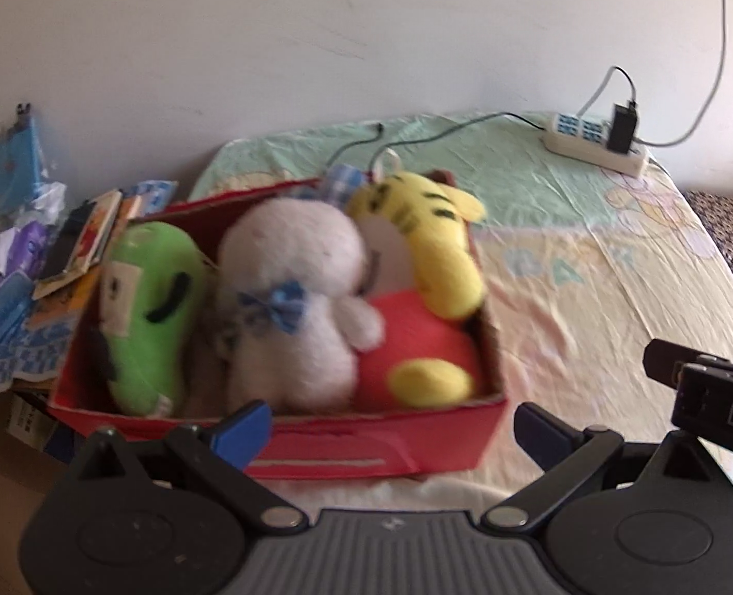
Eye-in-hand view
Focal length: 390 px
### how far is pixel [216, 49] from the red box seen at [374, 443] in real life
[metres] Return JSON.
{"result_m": 0.653}

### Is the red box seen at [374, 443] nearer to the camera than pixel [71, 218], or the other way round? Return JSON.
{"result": "red box seen at [374, 443]"}

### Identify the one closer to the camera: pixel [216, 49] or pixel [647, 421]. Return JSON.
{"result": "pixel [647, 421]"}

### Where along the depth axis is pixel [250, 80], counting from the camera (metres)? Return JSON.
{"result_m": 0.575}

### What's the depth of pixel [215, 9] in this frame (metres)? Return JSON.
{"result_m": 0.465}

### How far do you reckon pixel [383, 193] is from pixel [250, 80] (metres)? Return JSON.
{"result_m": 0.512}

